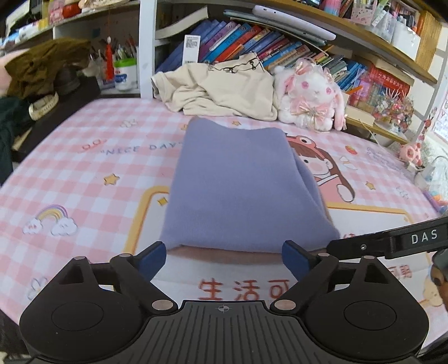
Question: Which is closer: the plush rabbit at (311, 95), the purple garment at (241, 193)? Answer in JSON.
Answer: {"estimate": "purple garment"}

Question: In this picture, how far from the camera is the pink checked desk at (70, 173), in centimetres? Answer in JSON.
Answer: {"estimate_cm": 27.9}

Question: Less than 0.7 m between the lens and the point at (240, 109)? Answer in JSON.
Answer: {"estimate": true}

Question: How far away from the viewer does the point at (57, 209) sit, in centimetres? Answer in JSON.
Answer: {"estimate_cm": 22.8}

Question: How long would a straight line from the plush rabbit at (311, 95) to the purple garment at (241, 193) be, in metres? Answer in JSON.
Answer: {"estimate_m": 0.357}

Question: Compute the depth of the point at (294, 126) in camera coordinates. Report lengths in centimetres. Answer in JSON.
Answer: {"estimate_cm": 49.0}

